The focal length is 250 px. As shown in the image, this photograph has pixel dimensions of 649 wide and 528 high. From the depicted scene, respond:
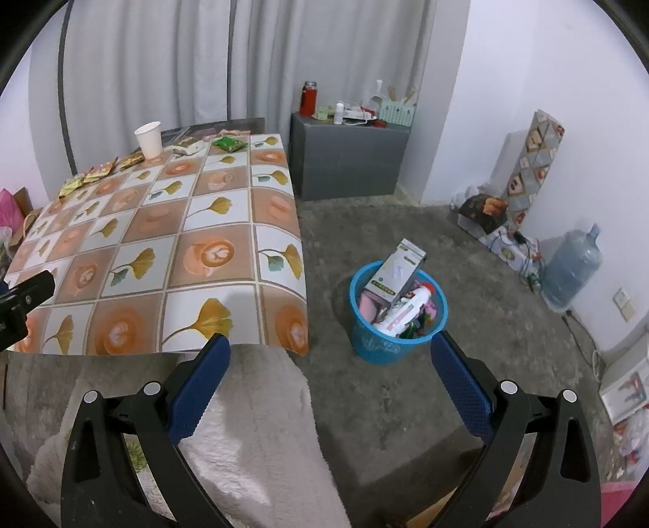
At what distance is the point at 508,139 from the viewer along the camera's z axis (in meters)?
1.14

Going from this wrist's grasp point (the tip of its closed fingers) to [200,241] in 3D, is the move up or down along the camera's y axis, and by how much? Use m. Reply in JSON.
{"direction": "up", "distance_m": 0.067}

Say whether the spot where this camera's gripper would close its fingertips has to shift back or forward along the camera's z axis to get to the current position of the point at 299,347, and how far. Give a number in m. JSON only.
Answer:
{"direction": "forward", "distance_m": 0.083}

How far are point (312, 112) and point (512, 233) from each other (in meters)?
1.29

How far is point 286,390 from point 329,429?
1.214 ft

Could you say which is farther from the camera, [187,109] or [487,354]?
[187,109]

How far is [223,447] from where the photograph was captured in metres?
0.18

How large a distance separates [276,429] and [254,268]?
168 mm

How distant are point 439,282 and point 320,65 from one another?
1.19m

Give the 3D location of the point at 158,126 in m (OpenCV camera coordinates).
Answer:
(-0.391, -0.320, 0.395)

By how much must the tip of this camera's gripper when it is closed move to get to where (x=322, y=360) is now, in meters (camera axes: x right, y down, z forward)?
(-0.024, 0.217, 0.523)

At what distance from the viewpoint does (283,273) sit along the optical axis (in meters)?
0.25

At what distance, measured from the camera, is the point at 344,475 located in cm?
44.2

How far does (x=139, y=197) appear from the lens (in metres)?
0.31

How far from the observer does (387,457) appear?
481 mm

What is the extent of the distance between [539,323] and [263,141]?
1.34 m

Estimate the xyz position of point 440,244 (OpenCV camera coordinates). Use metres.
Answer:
(0.536, -0.114, 1.124)

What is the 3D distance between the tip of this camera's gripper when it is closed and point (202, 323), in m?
0.13

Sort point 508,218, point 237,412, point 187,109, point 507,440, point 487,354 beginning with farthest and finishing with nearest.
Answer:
1. point 508,218
2. point 187,109
3. point 487,354
4. point 237,412
5. point 507,440

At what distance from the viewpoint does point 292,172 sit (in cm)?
122.3

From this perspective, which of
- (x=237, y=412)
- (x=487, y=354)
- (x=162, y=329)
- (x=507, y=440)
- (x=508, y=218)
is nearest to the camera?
(x=507, y=440)

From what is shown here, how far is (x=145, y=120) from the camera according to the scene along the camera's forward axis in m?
0.79

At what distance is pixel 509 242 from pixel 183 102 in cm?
179.6

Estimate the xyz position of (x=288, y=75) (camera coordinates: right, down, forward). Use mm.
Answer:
(-198, -907, 903)

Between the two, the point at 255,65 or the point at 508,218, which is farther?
the point at 508,218

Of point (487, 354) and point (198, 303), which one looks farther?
point (487, 354)

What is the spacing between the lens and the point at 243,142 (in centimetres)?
48.5
